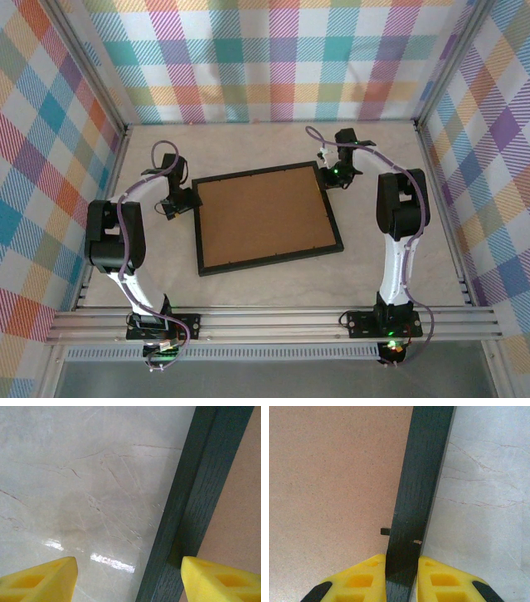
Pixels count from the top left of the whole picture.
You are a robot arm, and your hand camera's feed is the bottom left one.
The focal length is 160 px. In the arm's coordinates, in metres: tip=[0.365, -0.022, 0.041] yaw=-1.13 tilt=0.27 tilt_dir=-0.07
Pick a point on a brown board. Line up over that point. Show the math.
Brown board: pixel (240, 508)
Spot straight below the gripper: (124, 546)
Gap right in the image ≈ 0.088 m
Gap up in the image ≈ 0.025 m
Image right, in the arm's axes = (cos(yaw), sin(yaw)) = (cos(-1.13), sin(-1.13)) = (0.427, -0.904)
Image up, in the arm's axes = (-sin(yaw), cos(yaw)) = (0.904, 0.427)
Move = gap right * image right + gap up * image up = 0.088 * (0.427, -0.904) + 0.025 * (0.904, 0.427) = (0.060, -0.069) m
New position = tip + move = (0.365, -0.022) + (0.060, -0.069) = (0.425, -0.091) m
Distance to move = sqrt(0.060^2 + (-0.069)^2) = 0.091 m
Already lined up (within 0.02 m)? 0.091 >= 0.02, so no
